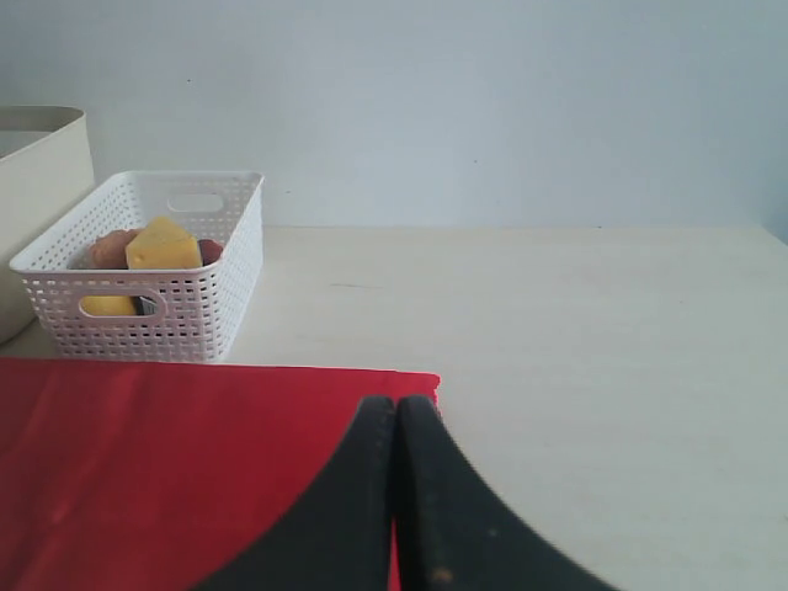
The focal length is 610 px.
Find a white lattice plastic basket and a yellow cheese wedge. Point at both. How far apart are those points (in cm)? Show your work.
White lattice plastic basket: at (192, 325), depth ~ 44.5 cm
Yellow cheese wedge: at (163, 245), depth ~ 46.5 cm
Offset across the image ~ 6.6 cm
Depth offset = 46.5 - 44.5 = 2.0 cm
Straight-line distance = sqrt(offset across the image**2 + depth offset**2) = sqrt(6.6**2 + 2.0**2) = 6.9 cm
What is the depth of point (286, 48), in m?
0.61
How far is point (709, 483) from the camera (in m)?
0.37
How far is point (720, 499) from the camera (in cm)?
36.0
